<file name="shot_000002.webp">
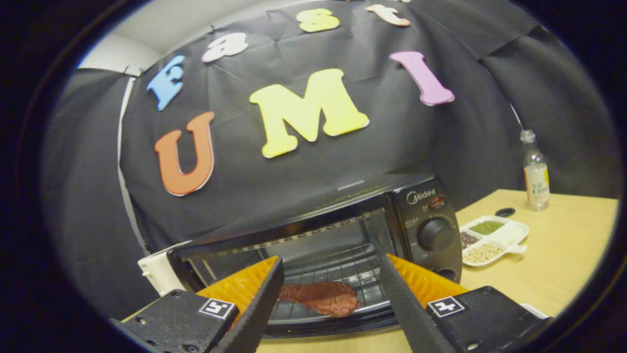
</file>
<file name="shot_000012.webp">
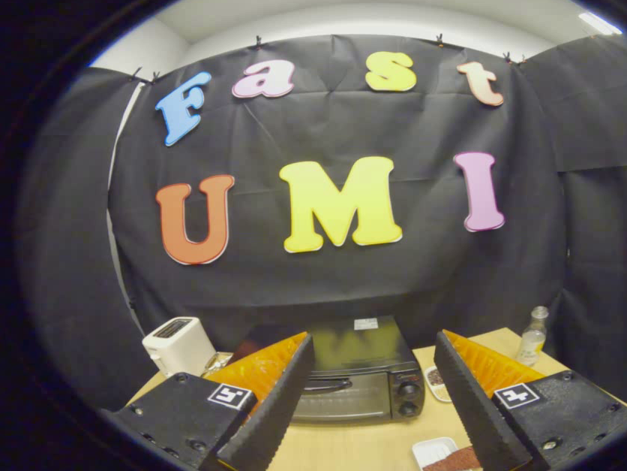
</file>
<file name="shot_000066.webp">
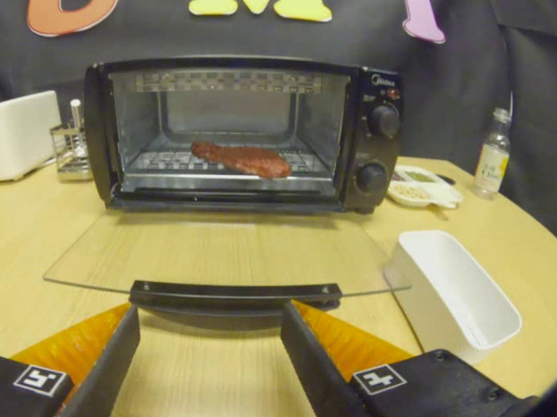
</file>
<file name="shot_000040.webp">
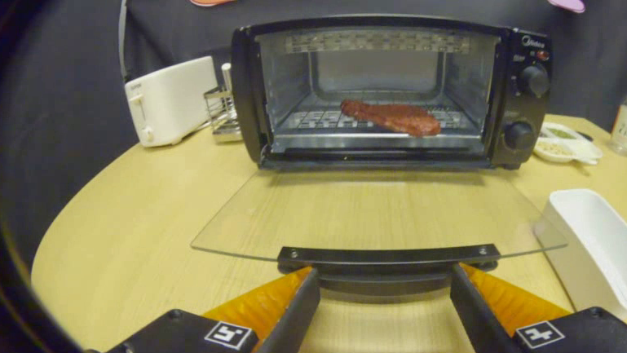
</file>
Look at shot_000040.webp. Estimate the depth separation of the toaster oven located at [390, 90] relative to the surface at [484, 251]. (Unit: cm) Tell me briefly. 29.2 centimetres more distance.
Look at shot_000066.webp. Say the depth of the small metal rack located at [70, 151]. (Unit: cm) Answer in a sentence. The camera is 42.8 centimetres from the small metal rack located at [70, 151].
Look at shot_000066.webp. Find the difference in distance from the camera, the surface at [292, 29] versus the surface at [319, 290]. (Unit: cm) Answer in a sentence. It's 39.7 centimetres deeper.
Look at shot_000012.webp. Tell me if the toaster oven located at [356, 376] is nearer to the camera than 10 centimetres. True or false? False.
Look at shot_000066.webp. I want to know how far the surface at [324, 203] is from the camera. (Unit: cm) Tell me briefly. About 33.0 centimetres from the camera.
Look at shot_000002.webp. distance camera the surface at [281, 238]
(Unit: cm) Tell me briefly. About 17.1 centimetres from the camera.
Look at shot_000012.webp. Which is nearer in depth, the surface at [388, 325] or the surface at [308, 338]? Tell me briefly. Closer: the surface at [308, 338]
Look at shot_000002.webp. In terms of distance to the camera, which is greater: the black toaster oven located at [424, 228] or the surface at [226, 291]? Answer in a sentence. That would be the black toaster oven located at [424, 228].
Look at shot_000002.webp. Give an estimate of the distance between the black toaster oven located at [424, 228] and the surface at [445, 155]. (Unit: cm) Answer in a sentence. They're about 55.0 centimetres apart.
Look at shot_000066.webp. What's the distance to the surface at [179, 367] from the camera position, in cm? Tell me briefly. Approximately 14.6 centimetres.
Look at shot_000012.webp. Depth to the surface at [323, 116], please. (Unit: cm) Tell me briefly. Close to 71.8 centimetres.
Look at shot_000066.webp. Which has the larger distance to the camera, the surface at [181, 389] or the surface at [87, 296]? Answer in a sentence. That's the surface at [87, 296].
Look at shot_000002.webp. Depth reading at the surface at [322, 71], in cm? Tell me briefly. Around 64.7 centimetres.
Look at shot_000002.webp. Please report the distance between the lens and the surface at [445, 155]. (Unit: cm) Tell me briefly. 55.0 centimetres from the camera.
